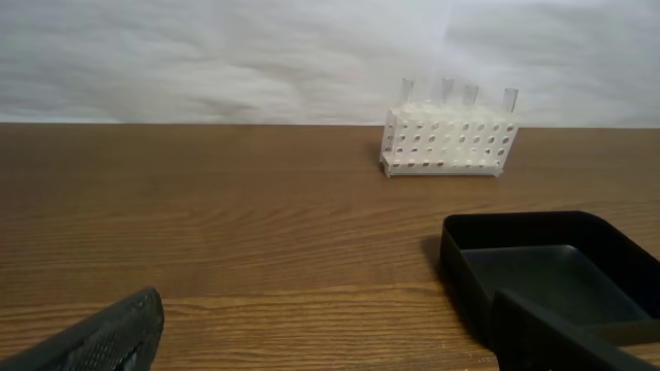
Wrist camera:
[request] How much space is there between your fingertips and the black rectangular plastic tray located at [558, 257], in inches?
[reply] 14.2 in
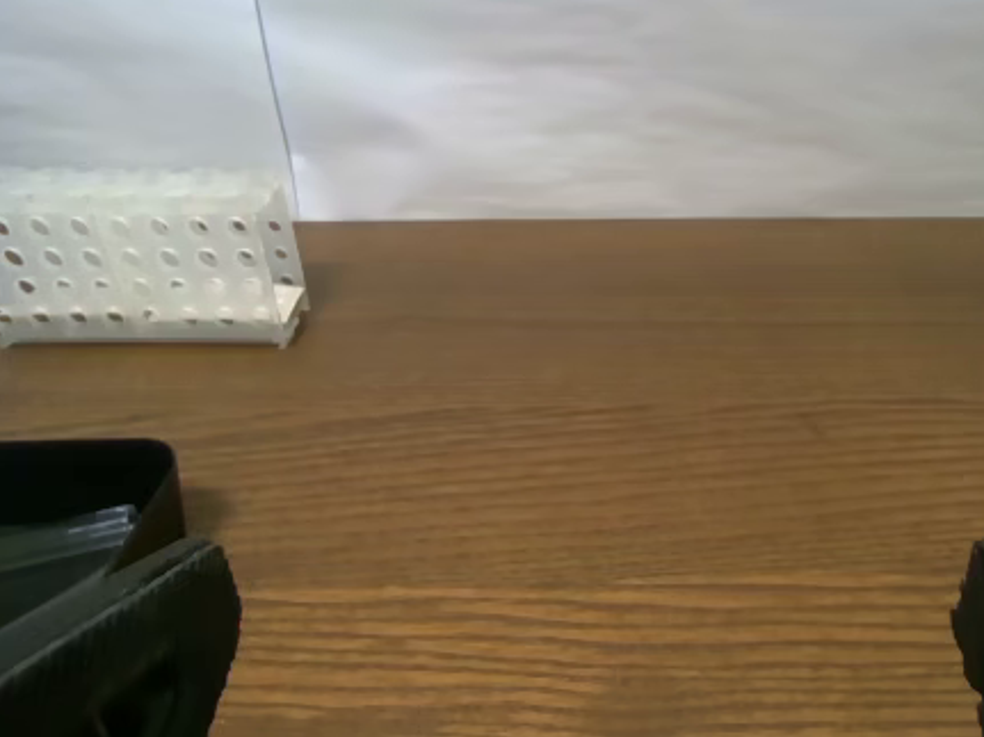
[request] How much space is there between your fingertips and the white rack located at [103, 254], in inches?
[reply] 17.5 in
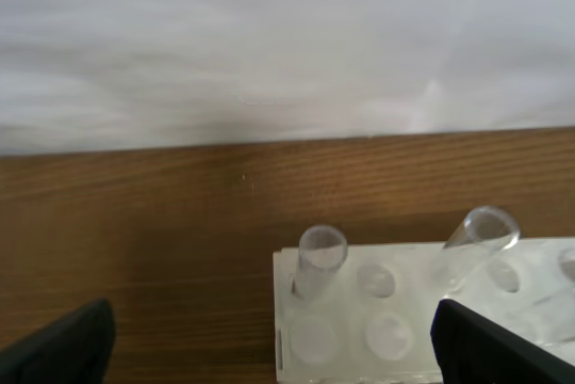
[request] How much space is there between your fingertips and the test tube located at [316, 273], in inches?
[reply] 2.5 in
